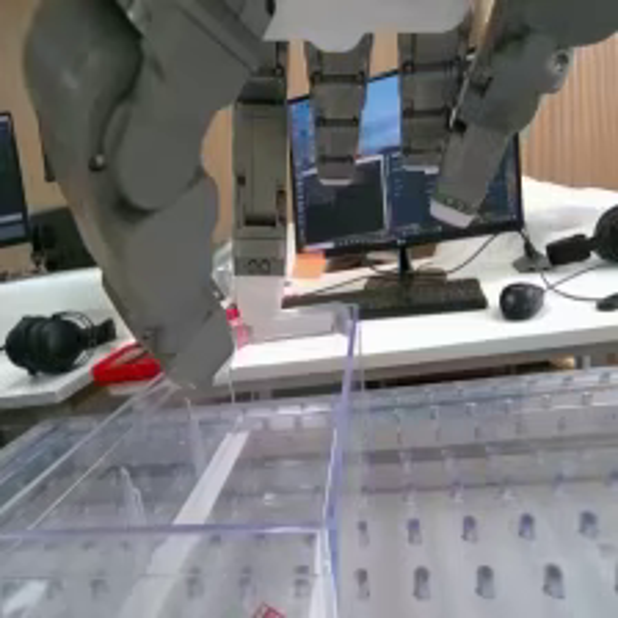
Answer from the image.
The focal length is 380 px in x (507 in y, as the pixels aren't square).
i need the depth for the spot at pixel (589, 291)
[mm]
~686 millimeters.
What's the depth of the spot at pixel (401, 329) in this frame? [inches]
~26.4 inches.
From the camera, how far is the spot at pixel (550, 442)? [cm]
~22.6 centimeters.
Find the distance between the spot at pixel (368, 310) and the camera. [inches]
~29.9 inches.
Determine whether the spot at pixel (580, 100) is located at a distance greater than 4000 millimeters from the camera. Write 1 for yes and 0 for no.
0
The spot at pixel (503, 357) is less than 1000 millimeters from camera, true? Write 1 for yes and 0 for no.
1
